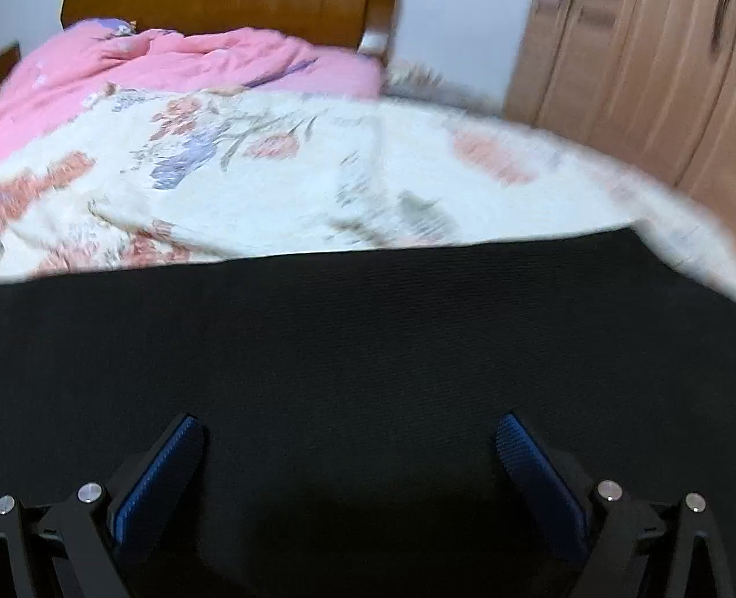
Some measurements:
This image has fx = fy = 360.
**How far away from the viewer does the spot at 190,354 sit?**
Approx. 4.8 inches

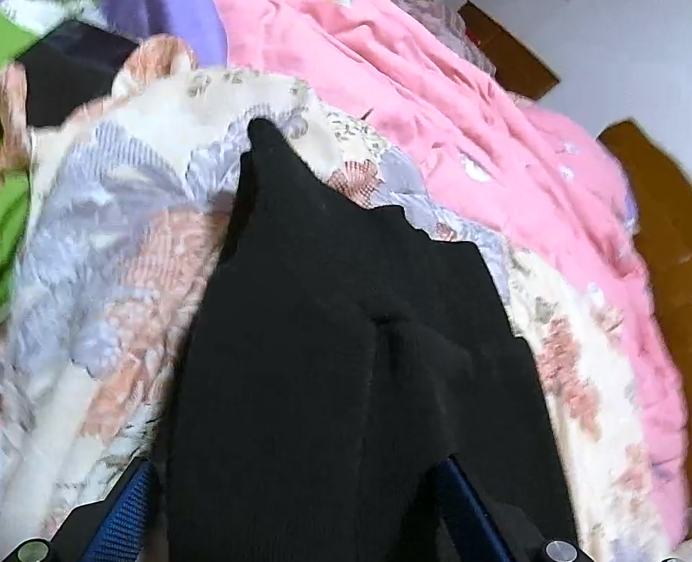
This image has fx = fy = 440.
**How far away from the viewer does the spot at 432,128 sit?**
Approx. 19.8 inches

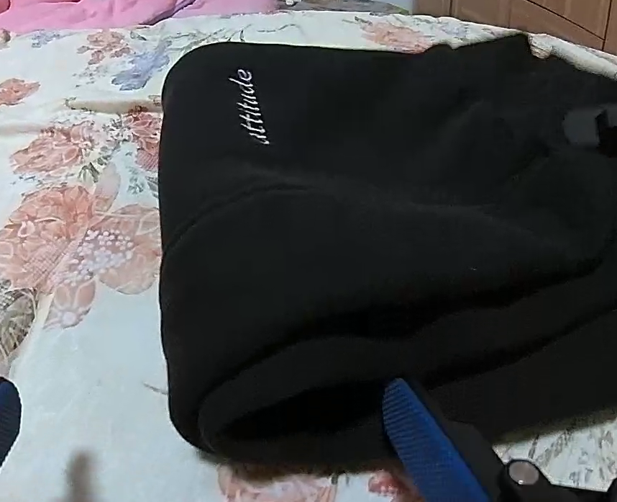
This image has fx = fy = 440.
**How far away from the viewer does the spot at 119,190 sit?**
Approx. 8.9 inches

